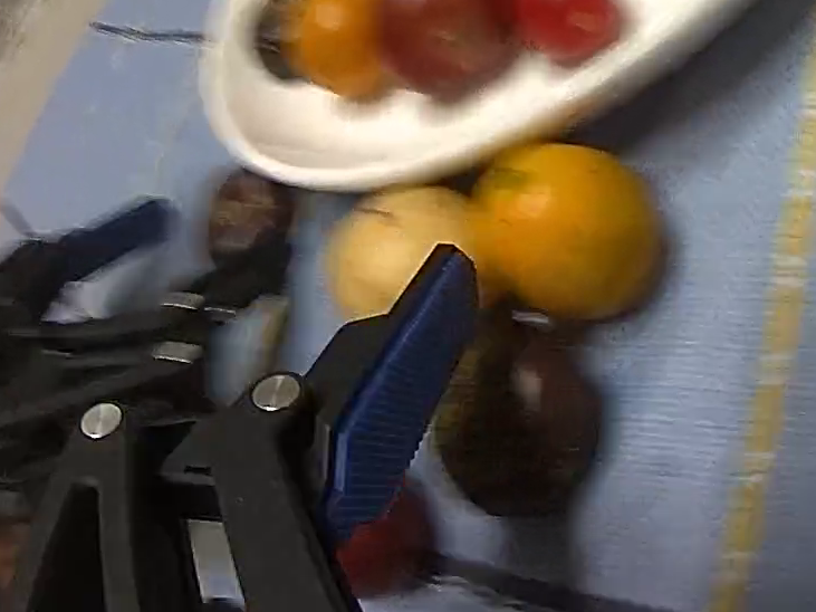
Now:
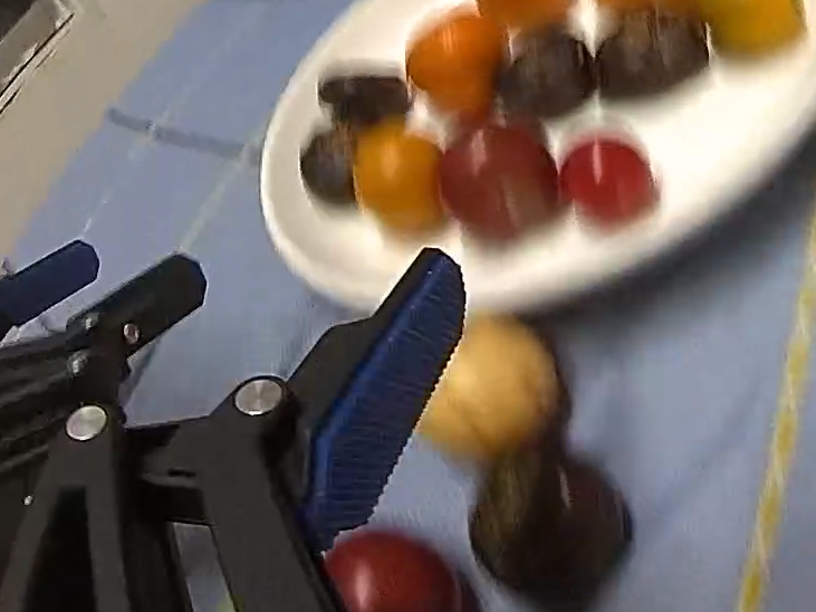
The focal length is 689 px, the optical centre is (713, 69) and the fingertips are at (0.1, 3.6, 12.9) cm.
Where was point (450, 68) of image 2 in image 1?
out of view
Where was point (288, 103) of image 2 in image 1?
out of view
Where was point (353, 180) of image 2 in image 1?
[300, 47]
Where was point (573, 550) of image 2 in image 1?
[544, 460]
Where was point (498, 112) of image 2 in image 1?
out of view
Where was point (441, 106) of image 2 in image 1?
out of view
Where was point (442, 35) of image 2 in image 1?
out of view
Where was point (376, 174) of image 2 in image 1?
[318, 28]
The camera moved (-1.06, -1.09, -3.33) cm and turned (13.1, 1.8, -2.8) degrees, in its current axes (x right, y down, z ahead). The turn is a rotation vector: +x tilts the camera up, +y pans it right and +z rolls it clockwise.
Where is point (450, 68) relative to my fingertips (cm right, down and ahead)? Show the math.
In image 1: out of view, so can't triangulate
Estimated depth: about 25.8 cm
Right of the camera: about -10.4 cm
Down from the camera: about 0.0 cm
From the fingertips = (right, down, depth) - fingertips = (-10.4, 0.0, 25.8) - (0.1, 3.6, 12.9) = (-10.5, -3.6, 12.9) cm
Is that point where the fingertips would close? no
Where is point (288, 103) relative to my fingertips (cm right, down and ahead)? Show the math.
In image 1: out of view, so can't triangulate
Estimated depth: about 27.2 cm
Right of the camera: about -19.5 cm
Down from the camera: about 1.5 cm
From the fingertips = (right, down, depth) - fingertips = (-19.5, 1.5, 27.2) - (0.1, 3.6, 12.9) = (-19.6, -2.1, 14.3) cm
Is that point where the fingertips would close? no
